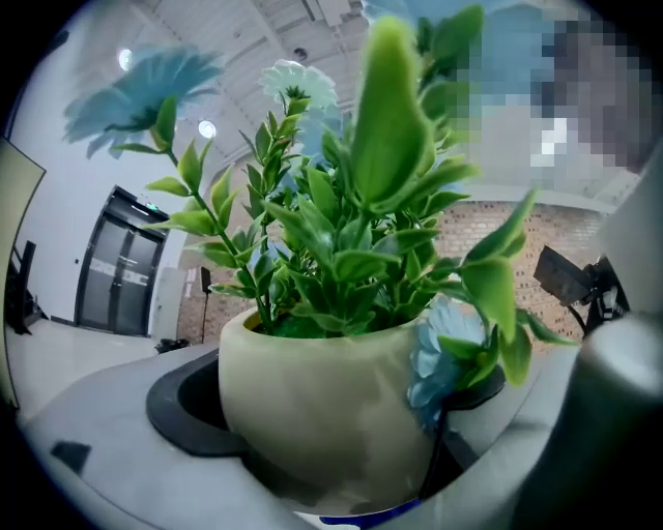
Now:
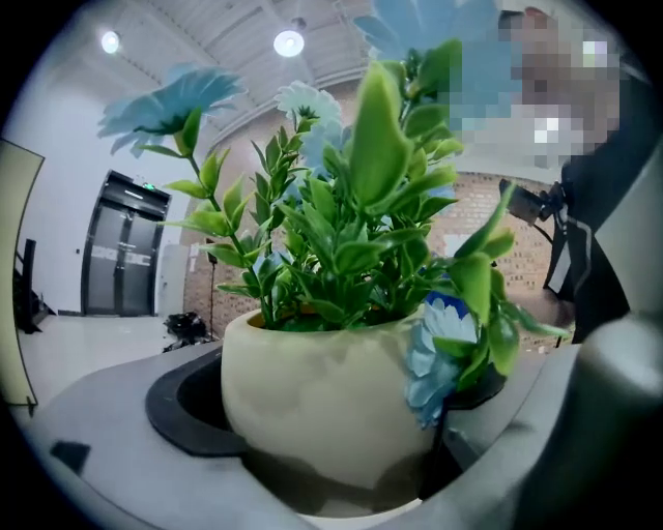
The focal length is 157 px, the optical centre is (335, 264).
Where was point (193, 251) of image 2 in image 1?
[190, 276]
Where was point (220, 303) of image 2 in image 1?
[211, 333]
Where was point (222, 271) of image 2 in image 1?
[215, 301]
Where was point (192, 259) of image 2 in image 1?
[188, 284]
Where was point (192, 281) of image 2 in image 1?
[186, 306]
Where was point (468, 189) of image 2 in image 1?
[469, 220]
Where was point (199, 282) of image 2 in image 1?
[193, 309]
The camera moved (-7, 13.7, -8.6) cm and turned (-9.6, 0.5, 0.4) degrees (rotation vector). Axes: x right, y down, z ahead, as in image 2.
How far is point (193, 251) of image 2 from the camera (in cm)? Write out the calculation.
Match in image 1: (190, 276)
Lens distortion: too large to triangulate
Depth by eye ~ 298.3 cm
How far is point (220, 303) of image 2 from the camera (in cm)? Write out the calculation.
Match in image 1: (211, 333)
Lens distortion: too large to triangulate
Depth by eye ~ 238.3 cm
